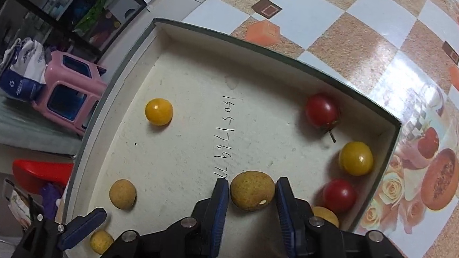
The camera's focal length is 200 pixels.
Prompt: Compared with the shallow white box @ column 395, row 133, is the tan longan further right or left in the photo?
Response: left

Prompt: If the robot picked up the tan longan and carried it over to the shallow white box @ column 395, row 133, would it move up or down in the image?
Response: up

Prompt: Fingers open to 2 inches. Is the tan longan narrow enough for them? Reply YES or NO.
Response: YES

